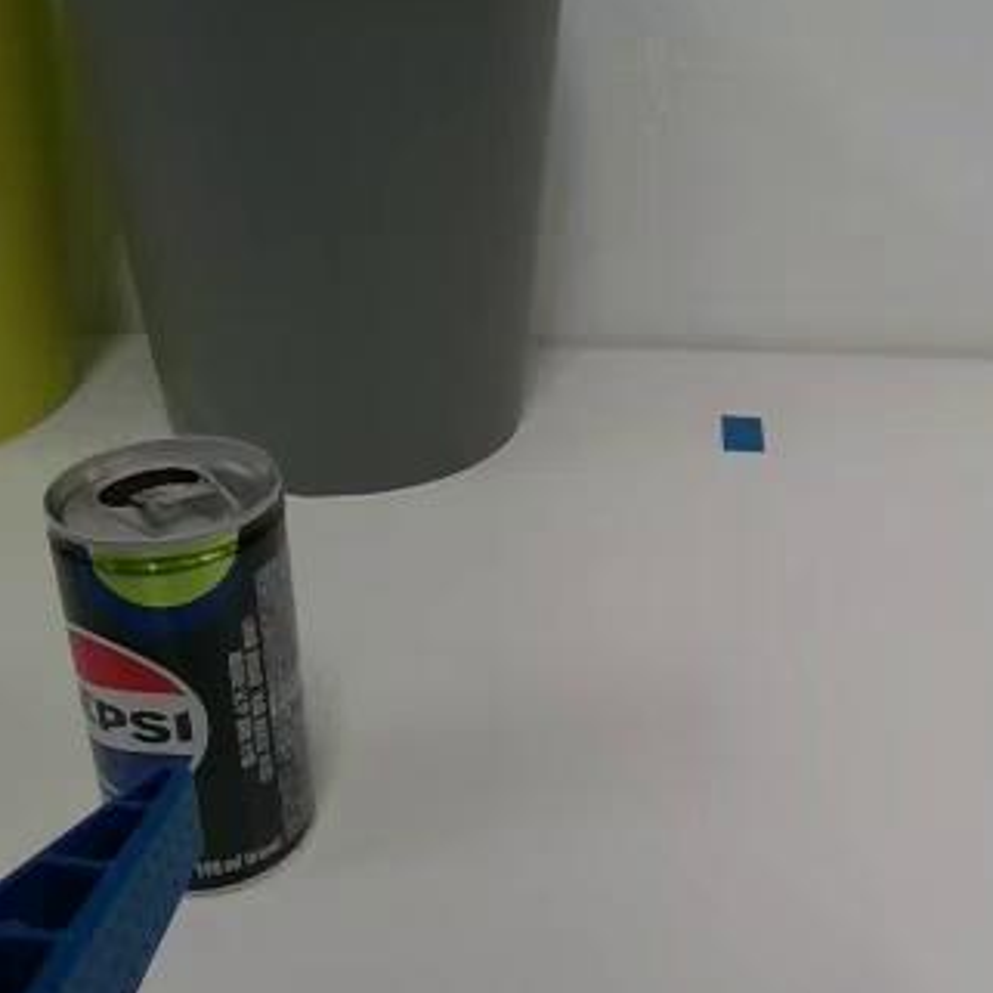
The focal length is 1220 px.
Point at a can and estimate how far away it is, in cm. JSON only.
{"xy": [180, 660], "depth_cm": 27.0}
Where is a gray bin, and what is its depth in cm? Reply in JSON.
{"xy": [332, 187], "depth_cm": 42.9}
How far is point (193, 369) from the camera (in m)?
0.476
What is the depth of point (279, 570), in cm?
28.4
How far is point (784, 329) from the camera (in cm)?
65.4
